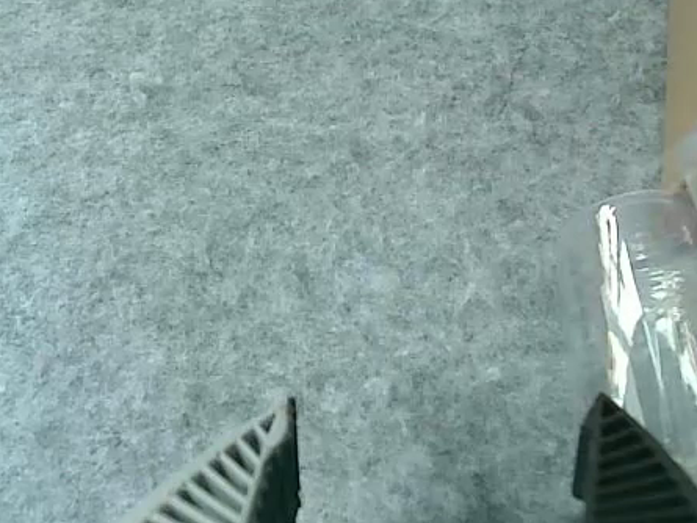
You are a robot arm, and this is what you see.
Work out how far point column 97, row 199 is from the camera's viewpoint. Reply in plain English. About 0.224m from the camera.
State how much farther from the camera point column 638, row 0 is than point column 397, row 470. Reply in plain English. That's about 0.057m.
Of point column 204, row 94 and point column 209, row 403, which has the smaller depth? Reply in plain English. Closer: point column 209, row 403
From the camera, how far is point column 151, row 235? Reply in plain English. The depth is 0.215m.
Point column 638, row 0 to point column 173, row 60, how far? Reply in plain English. roughly 0.153m
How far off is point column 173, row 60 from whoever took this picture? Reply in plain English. Roughly 0.246m from the viewpoint.
